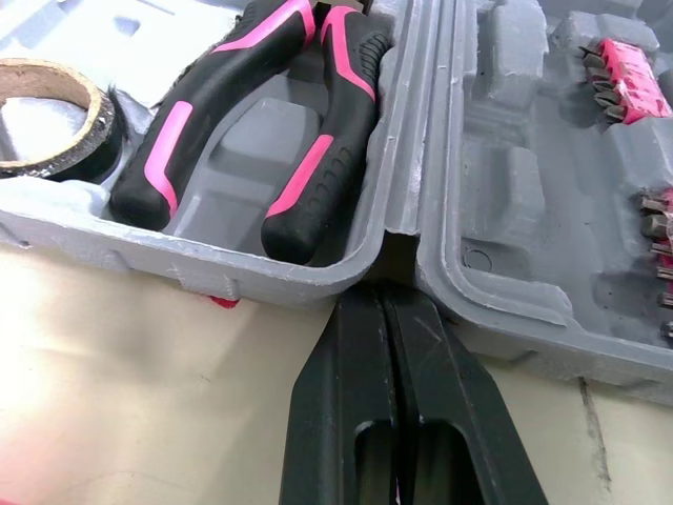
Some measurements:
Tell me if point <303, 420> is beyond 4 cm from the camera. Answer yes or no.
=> yes
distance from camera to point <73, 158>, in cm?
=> about 9.0 cm
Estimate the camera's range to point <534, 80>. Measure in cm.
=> about 13.2 cm
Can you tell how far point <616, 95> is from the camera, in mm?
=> about 139 mm
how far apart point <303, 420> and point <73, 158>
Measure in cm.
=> about 7.6 cm
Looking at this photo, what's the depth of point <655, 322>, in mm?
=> about 108 mm
